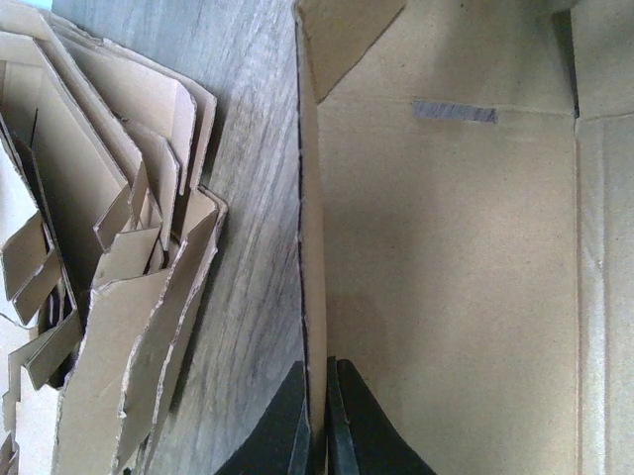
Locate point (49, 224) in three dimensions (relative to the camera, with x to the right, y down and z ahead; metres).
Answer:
(-0.181, -0.011, 0.256)

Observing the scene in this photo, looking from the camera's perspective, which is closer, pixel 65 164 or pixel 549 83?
pixel 549 83

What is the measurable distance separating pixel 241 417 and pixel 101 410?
88mm

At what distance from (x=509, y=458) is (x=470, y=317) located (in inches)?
2.30

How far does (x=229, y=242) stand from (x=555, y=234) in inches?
6.95

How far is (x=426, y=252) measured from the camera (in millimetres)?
163

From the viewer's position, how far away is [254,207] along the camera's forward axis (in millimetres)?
229

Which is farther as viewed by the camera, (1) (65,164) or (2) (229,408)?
(1) (65,164)

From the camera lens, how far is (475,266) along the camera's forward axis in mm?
156

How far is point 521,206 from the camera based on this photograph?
0.493ft

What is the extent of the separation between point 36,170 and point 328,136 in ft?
0.884

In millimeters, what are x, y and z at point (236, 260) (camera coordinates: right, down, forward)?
(-53, 12, 241)

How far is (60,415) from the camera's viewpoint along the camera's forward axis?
22.2 centimetres

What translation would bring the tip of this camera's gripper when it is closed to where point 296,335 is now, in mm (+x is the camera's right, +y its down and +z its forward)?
(-14, 18, 119)

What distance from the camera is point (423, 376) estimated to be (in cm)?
16.2

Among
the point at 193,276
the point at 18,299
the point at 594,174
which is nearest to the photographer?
the point at 594,174

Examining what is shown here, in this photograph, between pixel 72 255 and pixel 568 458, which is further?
pixel 72 255

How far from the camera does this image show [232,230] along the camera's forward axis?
0.242 m

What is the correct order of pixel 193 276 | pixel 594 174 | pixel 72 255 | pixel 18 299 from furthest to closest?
pixel 72 255, pixel 18 299, pixel 193 276, pixel 594 174

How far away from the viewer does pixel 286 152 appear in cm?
21.1

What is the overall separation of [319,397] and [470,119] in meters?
0.127

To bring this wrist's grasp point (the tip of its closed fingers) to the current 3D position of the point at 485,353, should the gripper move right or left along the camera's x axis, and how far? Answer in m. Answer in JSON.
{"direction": "right", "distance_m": 0.066}

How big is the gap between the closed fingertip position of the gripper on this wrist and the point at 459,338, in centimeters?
8.4

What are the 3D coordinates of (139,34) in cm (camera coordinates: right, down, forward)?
(-14.0, -15.9, 29.5)

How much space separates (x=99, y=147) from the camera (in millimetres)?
280

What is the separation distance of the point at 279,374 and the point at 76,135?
26.4 centimetres

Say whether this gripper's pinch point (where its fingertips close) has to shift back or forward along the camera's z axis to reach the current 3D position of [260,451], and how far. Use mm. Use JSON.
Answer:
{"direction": "back", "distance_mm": 40}
